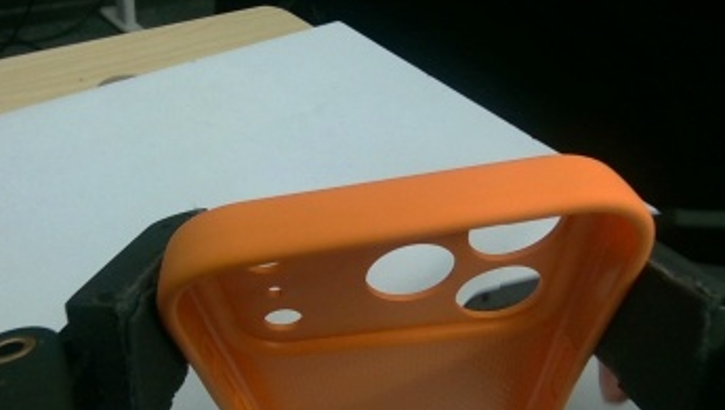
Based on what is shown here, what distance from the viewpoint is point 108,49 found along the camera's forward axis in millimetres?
407

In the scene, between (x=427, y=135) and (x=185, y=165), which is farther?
(x=427, y=135)

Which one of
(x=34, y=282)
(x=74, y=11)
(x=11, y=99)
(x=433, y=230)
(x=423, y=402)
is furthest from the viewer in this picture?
(x=74, y=11)

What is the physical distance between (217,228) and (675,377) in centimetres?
7.3

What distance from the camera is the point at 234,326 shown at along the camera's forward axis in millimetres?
85

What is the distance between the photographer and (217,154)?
1.029ft

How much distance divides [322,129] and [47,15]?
5.830 feet

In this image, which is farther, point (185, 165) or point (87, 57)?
point (87, 57)

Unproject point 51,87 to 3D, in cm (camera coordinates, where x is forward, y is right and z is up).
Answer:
(35.0, -24.6, 9.3)

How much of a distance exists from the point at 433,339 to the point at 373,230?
38 millimetres

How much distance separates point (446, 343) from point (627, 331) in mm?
32

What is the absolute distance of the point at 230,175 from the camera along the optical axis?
30.3cm

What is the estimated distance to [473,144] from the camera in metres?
0.404

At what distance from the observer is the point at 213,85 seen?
370 millimetres

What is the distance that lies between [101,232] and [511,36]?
2.608 feet

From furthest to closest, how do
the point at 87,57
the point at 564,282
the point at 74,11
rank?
the point at 74,11 → the point at 87,57 → the point at 564,282

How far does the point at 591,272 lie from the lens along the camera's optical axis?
0.081 meters

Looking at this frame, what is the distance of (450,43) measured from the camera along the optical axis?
96.3cm

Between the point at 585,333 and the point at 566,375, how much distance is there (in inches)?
0.48

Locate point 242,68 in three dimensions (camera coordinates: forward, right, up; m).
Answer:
(0.397, -0.105, 0.120)

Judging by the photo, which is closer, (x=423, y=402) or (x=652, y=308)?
(x=652, y=308)

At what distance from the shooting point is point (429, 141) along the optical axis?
15.30 inches

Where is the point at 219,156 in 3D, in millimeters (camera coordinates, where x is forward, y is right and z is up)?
(313, -99, 33)
